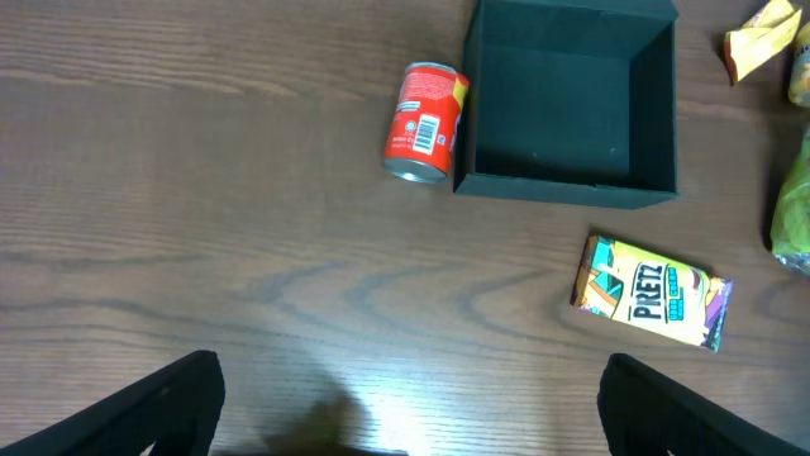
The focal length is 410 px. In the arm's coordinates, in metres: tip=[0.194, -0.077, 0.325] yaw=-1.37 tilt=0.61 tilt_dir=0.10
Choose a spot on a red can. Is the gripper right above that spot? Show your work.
Red can: pixel (420, 145)
Where the gripper would land: (385, 309)
Offset right in the image ≈ 0.029 m
Offset up in the image ≈ 0.153 m
Image right, in the arm's axes = (cos(yaw), sin(yaw)) = (cos(-1.37), sin(-1.37)) = (0.199, -0.980)
Image up, in the arm's axes = (-sin(yaw), cos(yaw)) = (0.980, 0.199)
Move = offset right × image right + offset up × image up = 0.029 × (0.199, -0.980) + 0.153 × (0.980, 0.199) = (0.156, 0.002) m
New position = tip + move = (0.194, -0.077) + (0.156, 0.002) = (0.350, -0.075) m
Distance to move = √(0.156² + 0.002²) = 0.156 m
Lined up (within 0.02 m)? 0.156 ≥ 0.02, so no
